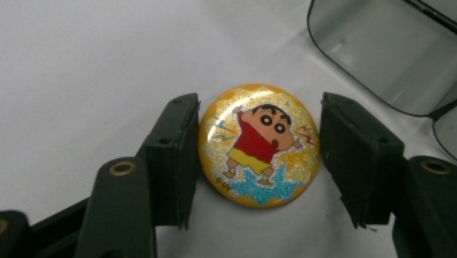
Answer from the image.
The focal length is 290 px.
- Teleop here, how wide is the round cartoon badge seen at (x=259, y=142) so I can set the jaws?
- Around 1.5 in across.
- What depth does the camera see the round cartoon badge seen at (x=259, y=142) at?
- Roughly 3.5 in from the viewpoint.
